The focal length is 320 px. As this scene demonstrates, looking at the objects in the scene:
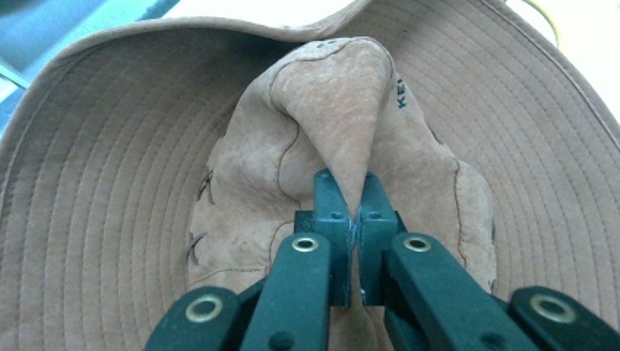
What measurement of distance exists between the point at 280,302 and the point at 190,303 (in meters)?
0.02

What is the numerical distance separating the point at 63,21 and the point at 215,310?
171.1 centimetres

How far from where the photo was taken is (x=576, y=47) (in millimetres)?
328

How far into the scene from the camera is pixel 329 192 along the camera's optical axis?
0.321 ft

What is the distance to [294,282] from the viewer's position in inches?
2.45

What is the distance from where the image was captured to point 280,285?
0.201 ft

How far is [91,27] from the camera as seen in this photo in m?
1.26

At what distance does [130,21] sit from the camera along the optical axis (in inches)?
49.16

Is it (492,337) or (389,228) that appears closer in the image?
(492,337)

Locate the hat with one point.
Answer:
[146,160]

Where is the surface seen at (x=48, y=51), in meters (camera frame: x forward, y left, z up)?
(1.238, 1.027, 0.487)

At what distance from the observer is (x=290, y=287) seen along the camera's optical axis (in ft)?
0.20

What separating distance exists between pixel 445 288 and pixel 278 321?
3.2 centimetres

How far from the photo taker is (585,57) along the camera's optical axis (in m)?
0.32

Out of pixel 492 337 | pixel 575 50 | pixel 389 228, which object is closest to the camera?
pixel 492 337

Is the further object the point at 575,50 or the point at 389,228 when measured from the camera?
the point at 575,50

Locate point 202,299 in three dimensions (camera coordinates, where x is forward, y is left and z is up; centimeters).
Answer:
(6.0, 2.1, -2.4)
